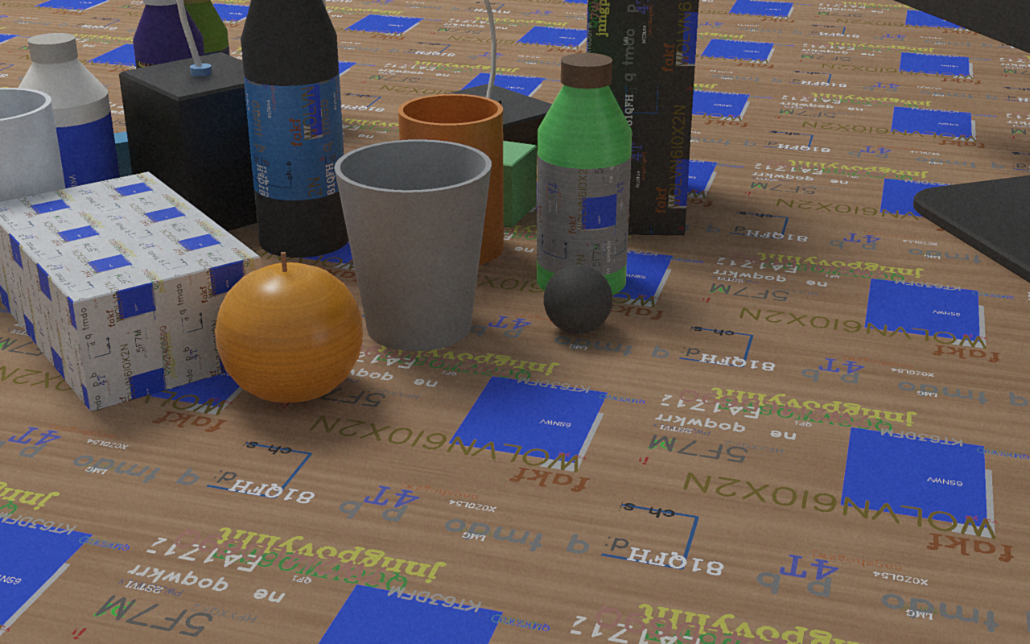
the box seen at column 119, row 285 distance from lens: 67.8 centimetres
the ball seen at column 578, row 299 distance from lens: 74.4 centimetres
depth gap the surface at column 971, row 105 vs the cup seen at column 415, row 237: 46.0 centimetres
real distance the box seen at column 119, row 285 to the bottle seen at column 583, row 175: 26.9 centimetres
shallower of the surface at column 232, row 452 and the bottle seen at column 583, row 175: the surface at column 232, row 452
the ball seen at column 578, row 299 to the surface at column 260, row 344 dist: 18.5 centimetres
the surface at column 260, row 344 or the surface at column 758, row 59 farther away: the surface at column 758, row 59
